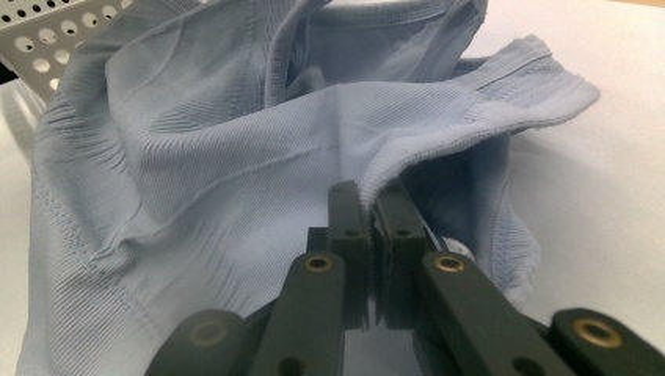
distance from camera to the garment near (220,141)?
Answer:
150 millimetres
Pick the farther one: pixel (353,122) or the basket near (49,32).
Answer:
the basket near (49,32)
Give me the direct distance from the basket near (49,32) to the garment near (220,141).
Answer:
194 millimetres
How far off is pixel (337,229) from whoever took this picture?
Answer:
81 millimetres
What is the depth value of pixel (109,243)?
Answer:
154 millimetres
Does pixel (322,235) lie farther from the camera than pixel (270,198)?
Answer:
no
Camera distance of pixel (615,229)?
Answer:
153 millimetres
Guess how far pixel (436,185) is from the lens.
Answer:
141 millimetres
